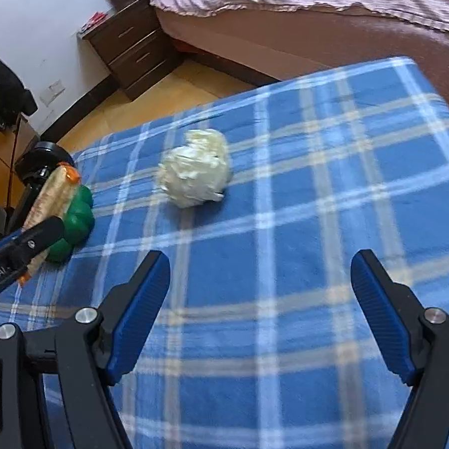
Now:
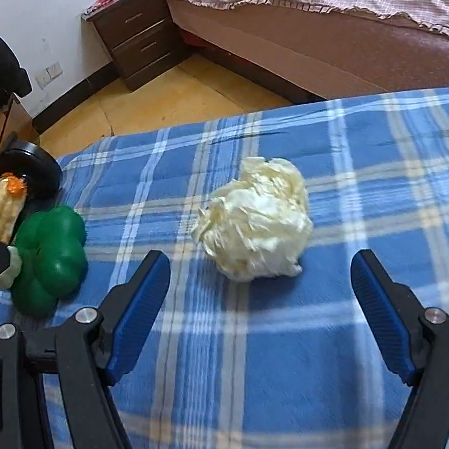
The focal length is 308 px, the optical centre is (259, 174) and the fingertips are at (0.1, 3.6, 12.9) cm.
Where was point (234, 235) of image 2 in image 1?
[173, 173]
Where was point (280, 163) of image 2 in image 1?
[209, 131]
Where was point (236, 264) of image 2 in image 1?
[178, 193]
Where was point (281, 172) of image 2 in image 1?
[206, 135]
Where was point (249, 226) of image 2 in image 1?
[180, 165]
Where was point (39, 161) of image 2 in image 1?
[57, 155]
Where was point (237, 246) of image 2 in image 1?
[175, 179]
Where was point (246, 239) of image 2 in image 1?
[179, 174]
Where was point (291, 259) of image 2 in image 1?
[212, 188]
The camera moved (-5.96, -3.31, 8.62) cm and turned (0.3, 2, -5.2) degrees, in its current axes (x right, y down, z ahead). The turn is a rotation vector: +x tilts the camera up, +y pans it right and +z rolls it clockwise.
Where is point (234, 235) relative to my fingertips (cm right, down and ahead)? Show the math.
Match in image 1: (173, 173)
Lens distortion: small
Corrected for the turn = (173, 173) rotated by (-0.3, -2, 5.2) degrees = (162, 166)
Parallax in x = 162 - 234 = -72 px
Pixels from centre = 162 - 259 = -97 px
Depth = (focal length * move right - pixels from centre * move ahead) / parallax = (308 * (-5.96) - (-97) * 8.62) / (-72) = (-1835.68 - (-836.14)) / (-72) = -999.54 / (-72) = 13.9 cm
Right of the camera = (x - centre x) * depth / focal length = (234 - 259) * 13.9 / 308 = -1.1 cm
Down from the camera = (y - centre y) * depth / focal length = (235 - 174) * 13.9 / 308 = 2.8 cm
From the fingertips = (right, down, depth) - fingertips = (-1.1, 2.8, 13.9) - (0.1, 3.6, 12.9) = (-1.2, -0.8, 1.0) cm
Would the fingertips close on that exact spot? maybe
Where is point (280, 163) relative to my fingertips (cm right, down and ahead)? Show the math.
Match in image 1: (209, 131)
Lens distortion: small
Corrected for the turn = (209, 131) rotated by (-0.3, -2, 5.2) degrees = (202, 128)
Parallax in x = 202 - 280 = -78 px
Pixels from centre = 202 - 259 = -57 px
Depth = (focal length * move right - pixels from centre * move ahead) / parallax = (308 * (-5.96) - (-57) * 8.62) / (-78) = (-1835.68 - (-491.34)) / (-78) = -1344.34 / (-78) = 17.2 cm
Right of the camera = (x - centre x) * depth / focal length = (280 - 259) * 17.2 / 308 = 1.2 cm
Down from the camera = (y - centre y) * depth / focal length = (163 - 174) * 17.2 / 308 = -0.6 cm
From the fingertips = (right, down, depth) - fingertips = (1.2, -0.6, 17.2) - (0.1, 3.6, 12.9) = (1.1, -4.2, 4.3) cm
Would the fingertips close on that exact spot? no
